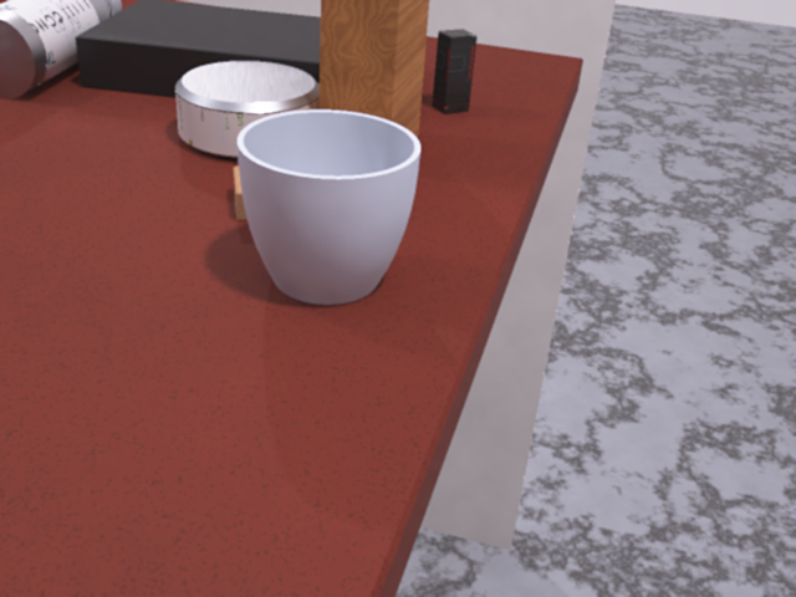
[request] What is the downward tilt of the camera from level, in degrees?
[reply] 31 deg
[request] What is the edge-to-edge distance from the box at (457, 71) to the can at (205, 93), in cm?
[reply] 9.3 centimeters
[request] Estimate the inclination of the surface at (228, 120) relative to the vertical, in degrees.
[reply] 0 deg
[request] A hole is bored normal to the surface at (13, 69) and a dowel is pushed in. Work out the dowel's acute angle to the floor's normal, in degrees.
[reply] 90 deg
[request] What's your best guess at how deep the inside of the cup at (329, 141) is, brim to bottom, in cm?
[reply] 5.9 centimeters
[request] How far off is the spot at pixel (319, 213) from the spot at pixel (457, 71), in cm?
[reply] 27.5 centimeters
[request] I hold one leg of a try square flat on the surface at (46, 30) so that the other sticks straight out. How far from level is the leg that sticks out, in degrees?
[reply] 30 deg
